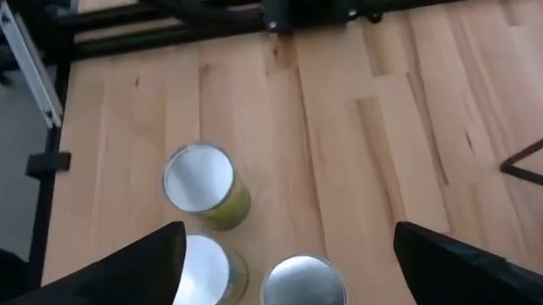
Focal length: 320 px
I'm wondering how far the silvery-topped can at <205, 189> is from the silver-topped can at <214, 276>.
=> About 7.4 cm, straight-line.
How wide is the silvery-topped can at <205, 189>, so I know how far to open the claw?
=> Roughly 6.0 cm.
